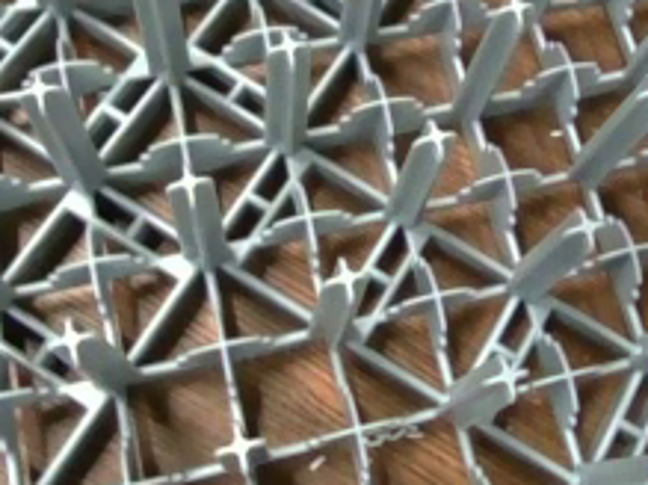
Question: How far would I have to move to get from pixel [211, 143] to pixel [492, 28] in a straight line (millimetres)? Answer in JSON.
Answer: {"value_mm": 115}

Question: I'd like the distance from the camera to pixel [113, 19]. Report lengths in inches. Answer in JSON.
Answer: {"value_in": 15.4}

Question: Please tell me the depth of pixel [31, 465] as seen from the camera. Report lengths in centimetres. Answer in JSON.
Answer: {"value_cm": 34.4}

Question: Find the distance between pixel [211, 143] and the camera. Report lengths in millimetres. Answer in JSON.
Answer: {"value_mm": 363}

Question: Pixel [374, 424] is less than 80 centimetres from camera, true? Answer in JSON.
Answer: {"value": true}

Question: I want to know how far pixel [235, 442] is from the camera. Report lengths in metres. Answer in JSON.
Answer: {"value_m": 0.342}

